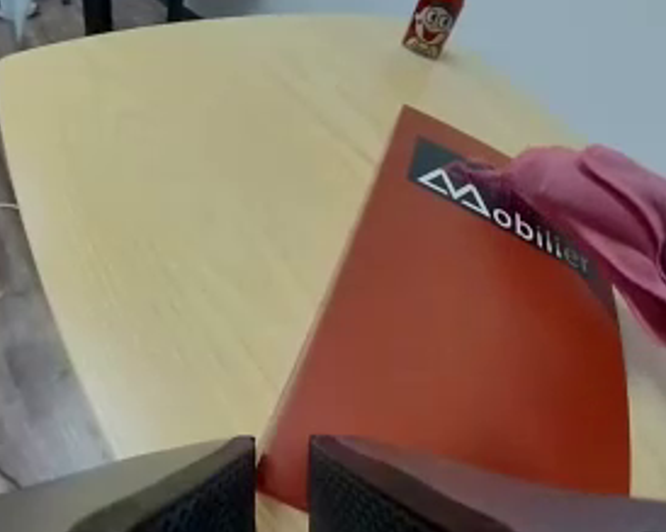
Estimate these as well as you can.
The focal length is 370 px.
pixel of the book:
(475, 341)
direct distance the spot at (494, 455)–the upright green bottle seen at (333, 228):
upright green bottle not found
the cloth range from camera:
18.0 cm
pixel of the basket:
no basket in view
